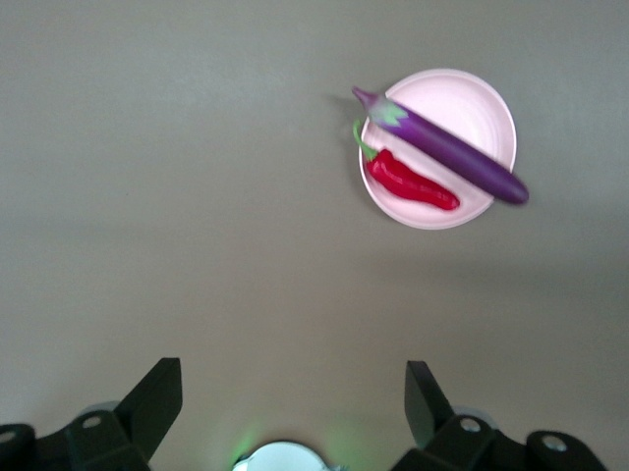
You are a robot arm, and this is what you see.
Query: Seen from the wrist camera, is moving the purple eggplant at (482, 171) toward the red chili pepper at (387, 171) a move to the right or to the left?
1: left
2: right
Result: 1
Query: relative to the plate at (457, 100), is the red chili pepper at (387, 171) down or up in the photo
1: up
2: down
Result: 2
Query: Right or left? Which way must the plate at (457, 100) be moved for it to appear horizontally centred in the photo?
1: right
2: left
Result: 2
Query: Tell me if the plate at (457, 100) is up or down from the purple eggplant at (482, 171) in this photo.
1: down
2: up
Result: 2
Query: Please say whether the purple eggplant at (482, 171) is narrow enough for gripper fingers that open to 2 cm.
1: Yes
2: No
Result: 2
